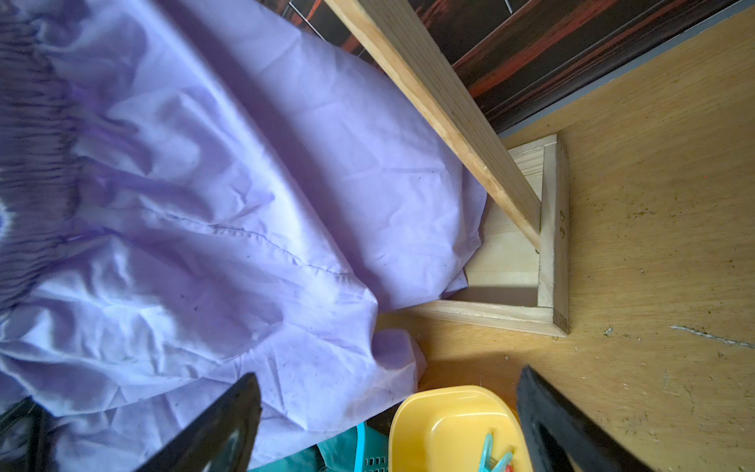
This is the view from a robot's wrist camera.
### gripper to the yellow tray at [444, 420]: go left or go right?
right

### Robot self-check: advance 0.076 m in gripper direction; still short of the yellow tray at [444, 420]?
yes

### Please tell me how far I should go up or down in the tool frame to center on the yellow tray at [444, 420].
0.262 m down

